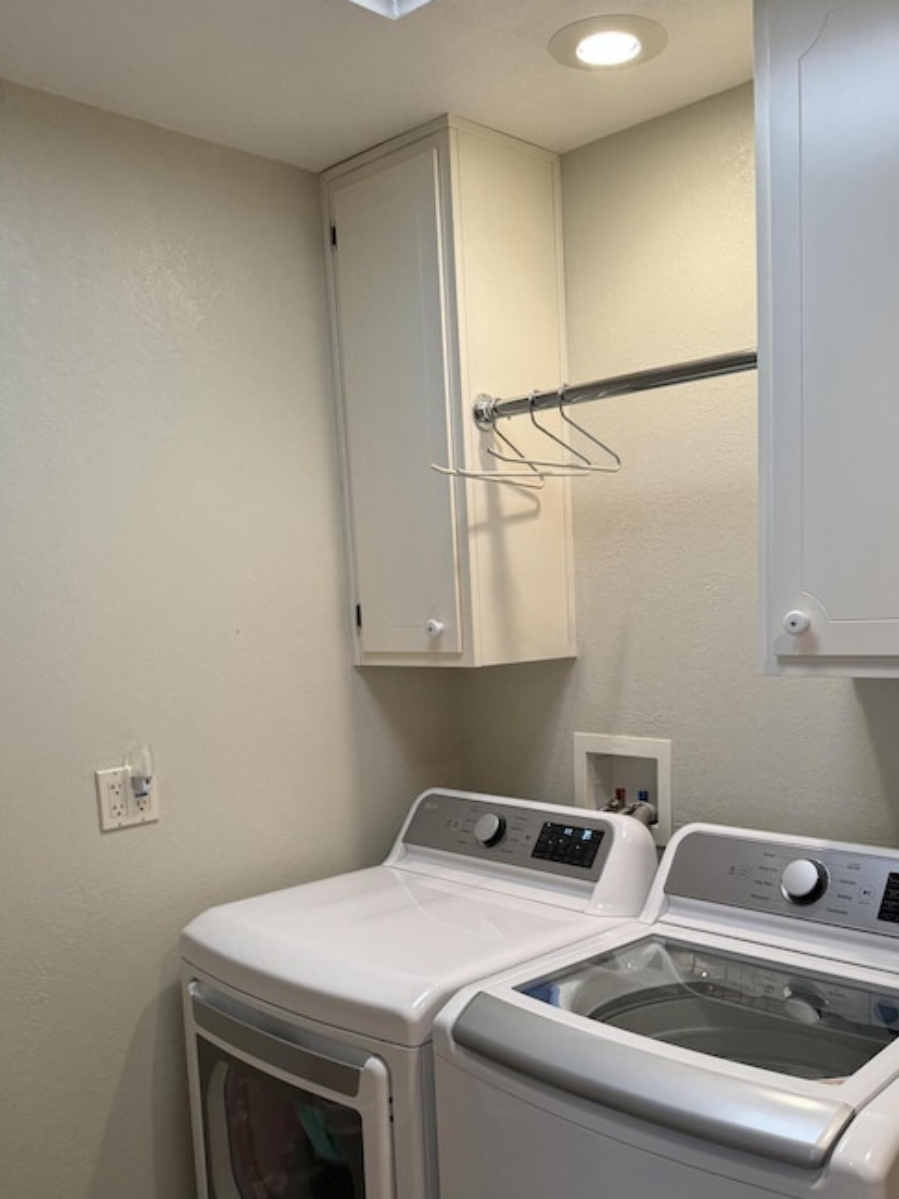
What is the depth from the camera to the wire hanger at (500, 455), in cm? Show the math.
Edge pixels: (430, 466), (546, 482)
True span across the line of sight ≈ 22.8 cm
Span in the image = √((546 − 430)² + (482 − 466)²) = 117 px
Focal length ≈ 1110 px
Depth = focal length × true span / span in the image = 1110 × 22.8 / 117 = 216.3 cm
